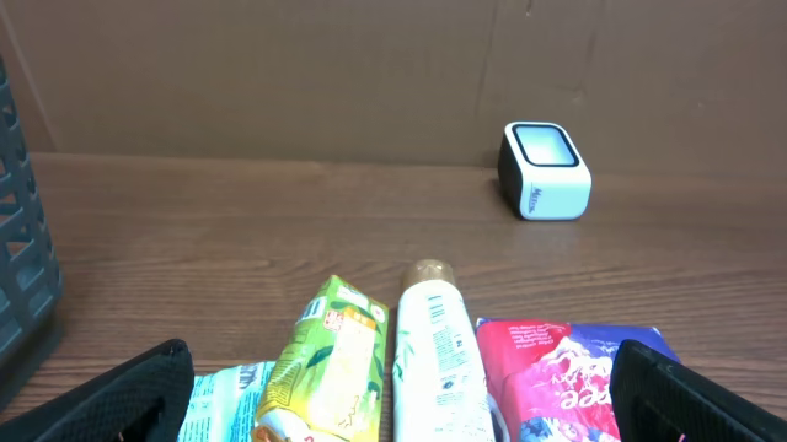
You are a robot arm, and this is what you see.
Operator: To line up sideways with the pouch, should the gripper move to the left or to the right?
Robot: Left.
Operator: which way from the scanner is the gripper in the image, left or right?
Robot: Left.
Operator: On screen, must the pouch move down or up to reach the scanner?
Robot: Up.
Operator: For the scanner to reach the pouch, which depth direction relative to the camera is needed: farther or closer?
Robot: Closer.
